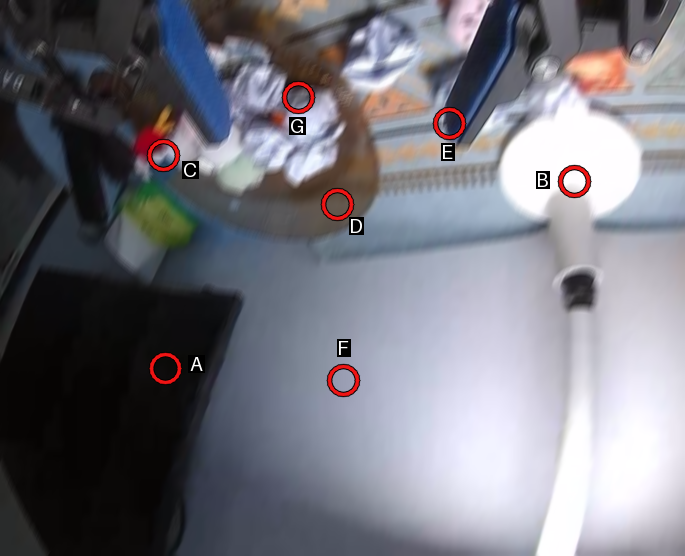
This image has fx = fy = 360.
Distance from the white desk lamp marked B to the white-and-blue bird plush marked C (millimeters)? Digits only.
443
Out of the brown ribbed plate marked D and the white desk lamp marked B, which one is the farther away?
brown ribbed plate
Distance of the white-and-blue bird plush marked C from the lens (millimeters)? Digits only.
346
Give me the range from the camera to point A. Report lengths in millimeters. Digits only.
403
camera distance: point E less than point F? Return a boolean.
true
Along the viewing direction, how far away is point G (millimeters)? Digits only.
300
